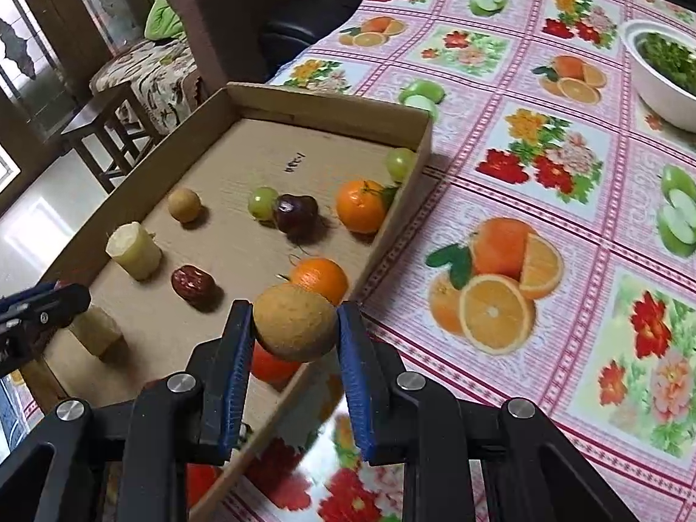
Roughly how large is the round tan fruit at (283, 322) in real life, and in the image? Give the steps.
Actual size ≈ 2.5 cm
Endpoints: (254, 322), (336, 322)
Size in pixels = 336 - 254 = 82 px
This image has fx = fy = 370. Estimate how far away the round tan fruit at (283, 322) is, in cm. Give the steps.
Distance from the camera = focal length * actual size / size in pixels = 370 * 2.5 / 82 = 11.3 cm
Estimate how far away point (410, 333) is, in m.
0.187
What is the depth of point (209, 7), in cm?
114.5
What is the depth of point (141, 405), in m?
0.069
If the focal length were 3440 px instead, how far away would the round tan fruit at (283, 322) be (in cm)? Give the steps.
Distance from the camera = focal length * actual size / size in pixels = 3440 * 2.5 / 82 = 104.9 cm
